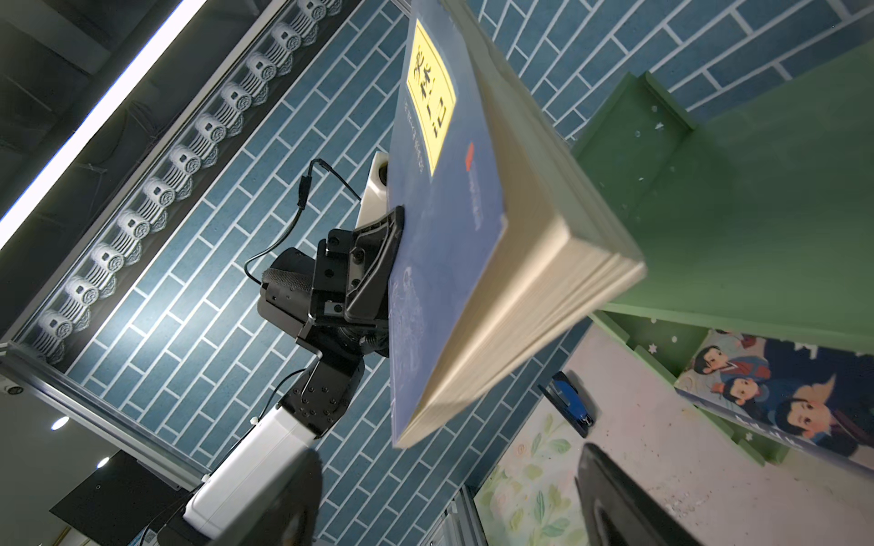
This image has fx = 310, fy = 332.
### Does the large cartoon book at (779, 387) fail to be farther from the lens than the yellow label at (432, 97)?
no

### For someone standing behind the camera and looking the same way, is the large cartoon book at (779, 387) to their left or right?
right

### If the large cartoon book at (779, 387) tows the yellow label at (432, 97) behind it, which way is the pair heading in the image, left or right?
right

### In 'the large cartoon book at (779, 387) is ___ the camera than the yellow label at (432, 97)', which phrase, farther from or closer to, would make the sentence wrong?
closer to

